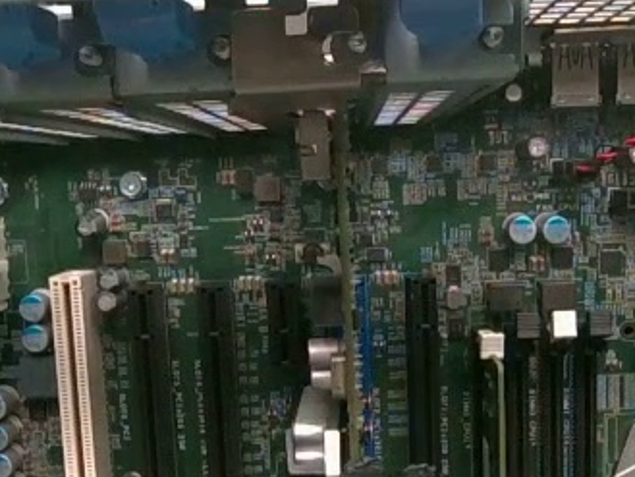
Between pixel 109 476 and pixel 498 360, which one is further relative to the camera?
pixel 109 476

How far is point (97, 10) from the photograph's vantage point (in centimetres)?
10.4

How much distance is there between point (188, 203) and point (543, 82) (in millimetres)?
109

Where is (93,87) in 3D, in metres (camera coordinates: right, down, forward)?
(-0.035, -0.023, 0.120)

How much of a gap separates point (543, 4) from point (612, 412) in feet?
0.42

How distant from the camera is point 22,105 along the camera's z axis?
123 millimetres

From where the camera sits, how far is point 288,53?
11.5cm

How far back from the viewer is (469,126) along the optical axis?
22.3 cm

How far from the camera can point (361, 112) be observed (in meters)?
0.17

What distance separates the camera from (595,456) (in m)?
0.23

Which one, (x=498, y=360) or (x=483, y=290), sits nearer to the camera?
(x=498, y=360)

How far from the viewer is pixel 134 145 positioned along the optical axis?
22.8 centimetres

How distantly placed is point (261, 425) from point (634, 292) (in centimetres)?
12.0

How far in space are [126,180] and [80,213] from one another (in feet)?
0.06

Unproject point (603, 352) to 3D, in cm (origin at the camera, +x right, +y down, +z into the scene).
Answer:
(8.3, 3.3, 21.6)

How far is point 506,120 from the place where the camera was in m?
0.22

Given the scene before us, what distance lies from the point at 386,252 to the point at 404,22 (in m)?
0.12

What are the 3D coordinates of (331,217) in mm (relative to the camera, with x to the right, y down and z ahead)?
(4, -6, 227)

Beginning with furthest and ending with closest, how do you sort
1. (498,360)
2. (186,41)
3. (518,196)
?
(518,196) → (498,360) → (186,41)

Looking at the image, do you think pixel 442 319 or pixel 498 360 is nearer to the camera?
pixel 498 360

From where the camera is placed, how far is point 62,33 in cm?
11.6

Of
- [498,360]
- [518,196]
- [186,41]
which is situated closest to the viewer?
[186,41]

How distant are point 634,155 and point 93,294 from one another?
16.1cm
